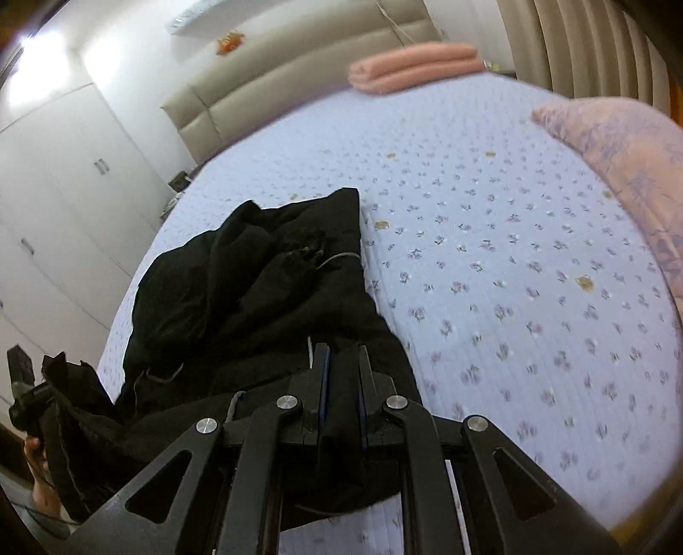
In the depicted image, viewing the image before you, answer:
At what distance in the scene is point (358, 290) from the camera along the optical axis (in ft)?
0.883

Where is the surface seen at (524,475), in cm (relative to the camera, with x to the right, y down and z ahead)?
(4.7, 4.9, 4.2)

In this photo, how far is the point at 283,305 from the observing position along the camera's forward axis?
0.272 meters

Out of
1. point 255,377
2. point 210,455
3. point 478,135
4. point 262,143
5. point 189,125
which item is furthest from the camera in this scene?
point 189,125

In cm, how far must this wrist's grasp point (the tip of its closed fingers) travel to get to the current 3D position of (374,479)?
11.1

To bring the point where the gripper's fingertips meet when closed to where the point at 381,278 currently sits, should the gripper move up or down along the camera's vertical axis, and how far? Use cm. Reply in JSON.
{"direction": "up", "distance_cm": 4.7}

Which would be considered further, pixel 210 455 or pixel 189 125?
pixel 189 125

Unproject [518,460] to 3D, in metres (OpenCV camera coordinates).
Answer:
(0.047, 0.046, 0.046)

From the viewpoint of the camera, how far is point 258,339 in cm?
27.9

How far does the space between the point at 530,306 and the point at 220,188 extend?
102.7 cm

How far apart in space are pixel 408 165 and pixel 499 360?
39.5cm

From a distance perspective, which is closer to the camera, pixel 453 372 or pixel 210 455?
pixel 210 455

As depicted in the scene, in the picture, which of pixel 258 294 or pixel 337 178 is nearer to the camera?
pixel 258 294

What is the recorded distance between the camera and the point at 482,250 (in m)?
0.278

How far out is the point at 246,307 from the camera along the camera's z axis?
283 mm

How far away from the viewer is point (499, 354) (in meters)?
0.204

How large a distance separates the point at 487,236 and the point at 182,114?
81.28 inches

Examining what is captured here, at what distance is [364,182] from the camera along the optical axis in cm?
47.7

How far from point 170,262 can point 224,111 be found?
1.622m

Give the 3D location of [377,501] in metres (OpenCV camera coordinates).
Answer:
(0.029, 0.167, 0.154)

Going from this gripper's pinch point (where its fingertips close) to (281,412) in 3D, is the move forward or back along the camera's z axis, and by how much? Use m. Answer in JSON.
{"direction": "back", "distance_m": 0.056}

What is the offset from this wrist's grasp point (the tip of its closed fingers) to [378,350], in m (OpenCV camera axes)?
(0.033, 0.020, 0.097)

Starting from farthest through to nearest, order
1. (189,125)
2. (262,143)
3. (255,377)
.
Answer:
(189,125) → (262,143) → (255,377)

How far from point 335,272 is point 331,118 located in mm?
947

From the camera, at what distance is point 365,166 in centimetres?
52.2

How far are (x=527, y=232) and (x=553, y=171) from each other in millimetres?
182

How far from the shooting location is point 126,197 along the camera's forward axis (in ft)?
4.804
